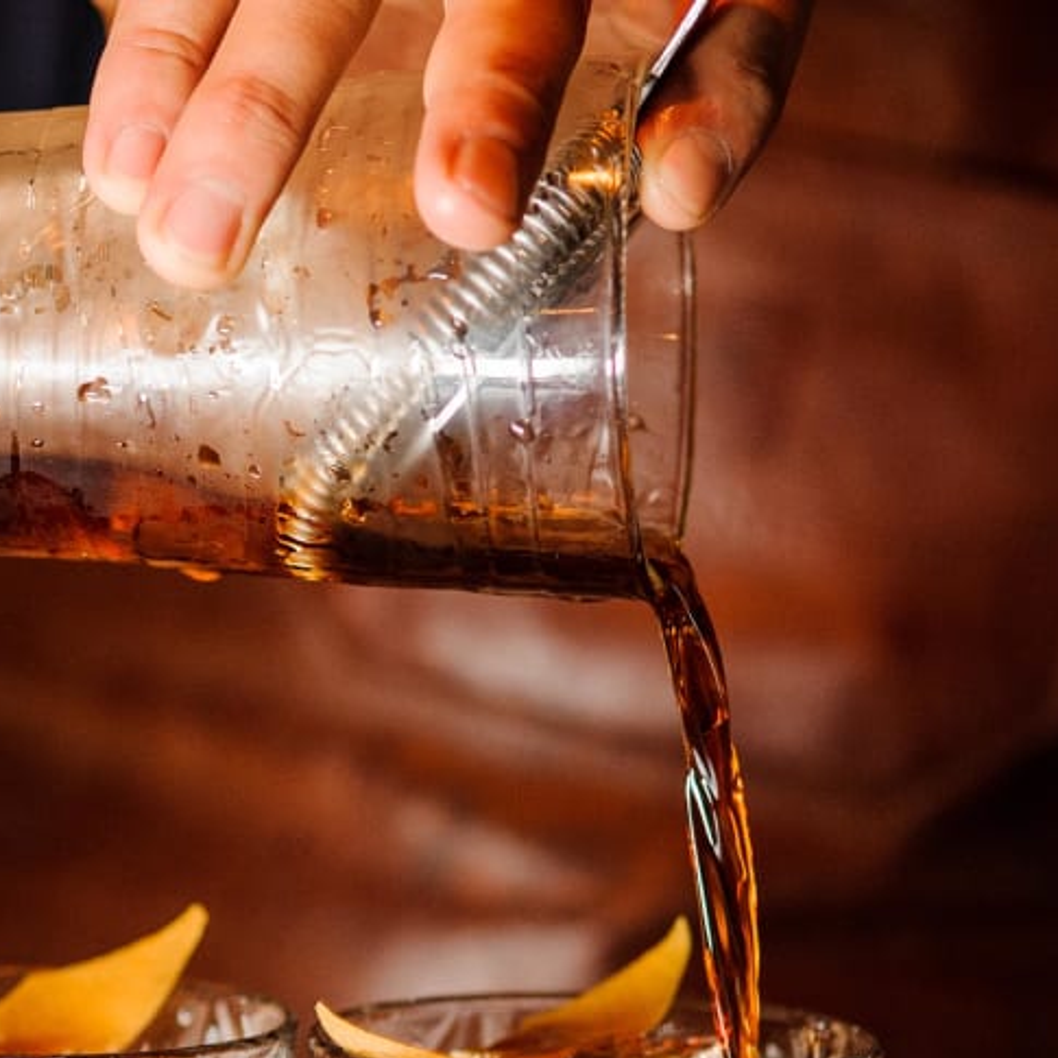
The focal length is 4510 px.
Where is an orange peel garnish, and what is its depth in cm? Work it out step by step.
Pixel: (550, 1026)
Edge pixels: (345, 1052), (681, 982)
Span in pixels = sqrt((681 - 345)^2 + (1052 - 982)^2) = 343 px
Real span ≈ 5.2 cm
Depth = focal length * real span / span in pixels = 4510 * 5.2 / 343 = 68.4 cm
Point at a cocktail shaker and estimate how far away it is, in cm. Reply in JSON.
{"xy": [158, 387], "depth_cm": 66.6}
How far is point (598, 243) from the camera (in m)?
0.660
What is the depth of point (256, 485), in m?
0.666
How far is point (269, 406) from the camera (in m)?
0.661
